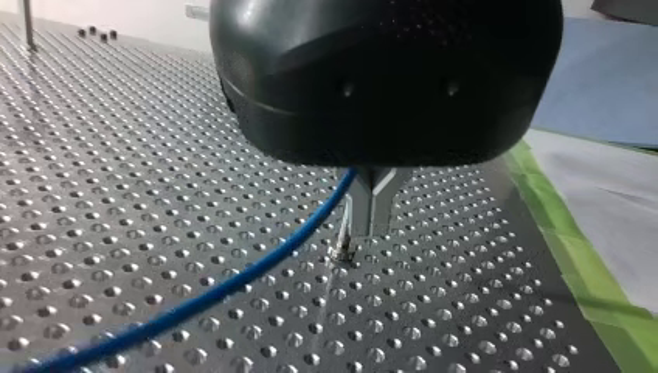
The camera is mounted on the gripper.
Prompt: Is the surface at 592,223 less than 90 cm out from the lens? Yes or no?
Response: yes

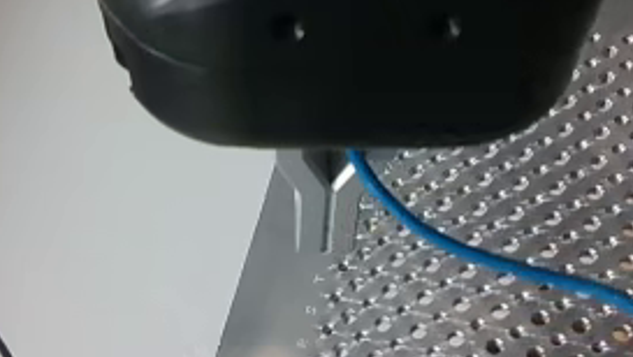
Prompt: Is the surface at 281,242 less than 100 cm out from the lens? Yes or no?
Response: yes

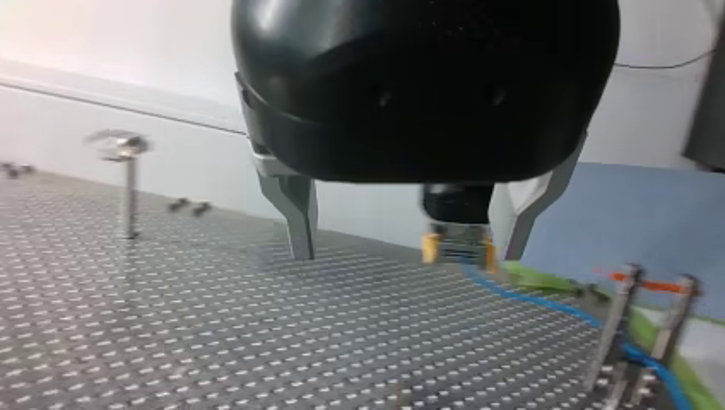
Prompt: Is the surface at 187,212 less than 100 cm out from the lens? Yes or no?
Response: yes

